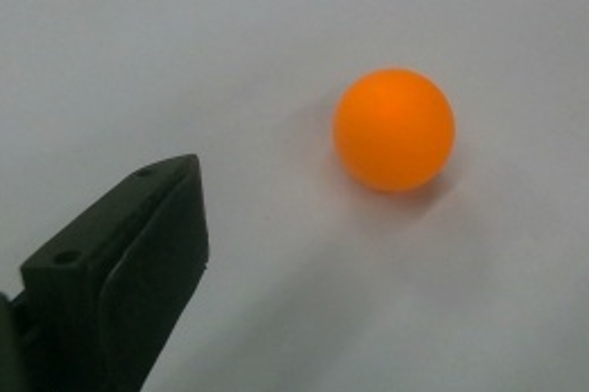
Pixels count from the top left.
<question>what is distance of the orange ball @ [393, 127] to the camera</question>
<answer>0.147 metres</answer>
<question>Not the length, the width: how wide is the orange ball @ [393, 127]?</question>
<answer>0.038 metres</answer>
